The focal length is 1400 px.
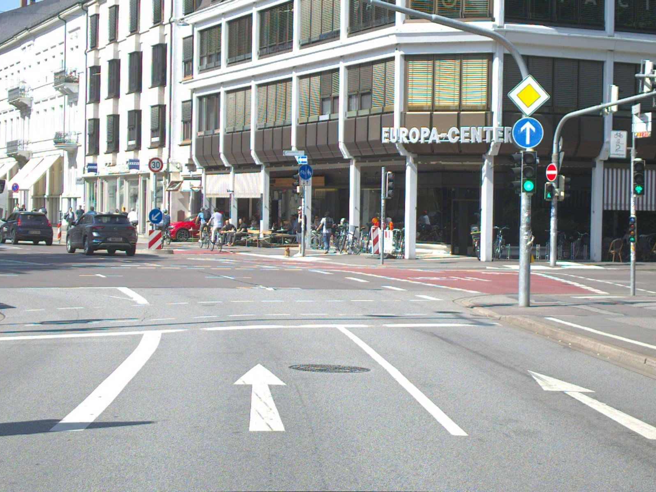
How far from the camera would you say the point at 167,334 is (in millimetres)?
19677

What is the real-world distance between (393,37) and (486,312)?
2569cm

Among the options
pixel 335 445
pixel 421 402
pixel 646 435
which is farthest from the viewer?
pixel 421 402

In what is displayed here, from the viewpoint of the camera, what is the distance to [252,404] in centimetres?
1190

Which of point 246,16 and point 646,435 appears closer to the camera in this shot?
point 646,435

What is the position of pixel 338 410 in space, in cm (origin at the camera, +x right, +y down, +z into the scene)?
(9, 134, 1158)

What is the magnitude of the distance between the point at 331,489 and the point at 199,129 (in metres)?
65.8

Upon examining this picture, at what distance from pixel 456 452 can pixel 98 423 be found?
288 cm

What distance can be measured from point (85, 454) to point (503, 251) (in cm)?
4134

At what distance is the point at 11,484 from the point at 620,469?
3.88m

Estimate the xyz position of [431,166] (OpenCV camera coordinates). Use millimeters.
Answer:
(3714, -2836, 50672)

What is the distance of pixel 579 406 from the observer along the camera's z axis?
12.6 metres

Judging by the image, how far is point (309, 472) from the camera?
336 inches

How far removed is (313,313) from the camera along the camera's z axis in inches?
958

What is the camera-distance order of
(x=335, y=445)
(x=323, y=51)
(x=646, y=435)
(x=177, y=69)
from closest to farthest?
(x=335, y=445), (x=646, y=435), (x=323, y=51), (x=177, y=69)

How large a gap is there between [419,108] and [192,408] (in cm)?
3951

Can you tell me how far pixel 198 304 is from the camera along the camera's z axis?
2622 cm

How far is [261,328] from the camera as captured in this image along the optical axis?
20756 millimetres

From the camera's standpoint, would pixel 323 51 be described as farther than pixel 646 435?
Yes

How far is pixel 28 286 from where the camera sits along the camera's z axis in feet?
97.8

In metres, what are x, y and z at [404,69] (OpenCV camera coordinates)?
(2.80, -6.41, 51.17)

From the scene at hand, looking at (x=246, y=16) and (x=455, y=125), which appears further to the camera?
(x=246, y=16)

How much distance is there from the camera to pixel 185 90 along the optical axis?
74.2 m
